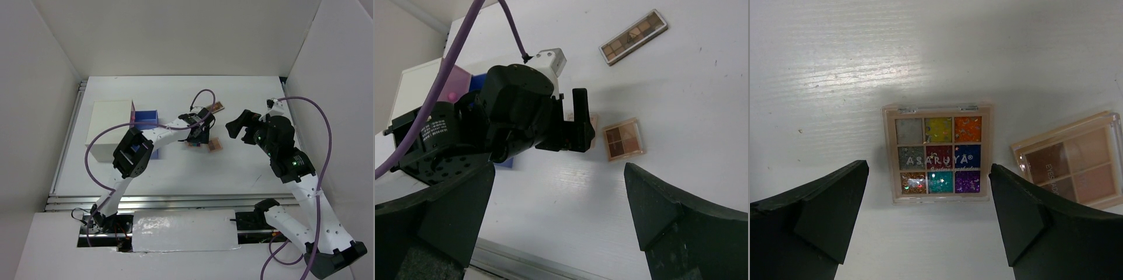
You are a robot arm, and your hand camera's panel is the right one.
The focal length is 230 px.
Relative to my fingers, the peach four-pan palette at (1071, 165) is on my right.
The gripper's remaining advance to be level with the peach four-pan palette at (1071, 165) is 0.7 cm.
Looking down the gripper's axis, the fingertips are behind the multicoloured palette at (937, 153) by 1.1 cm.
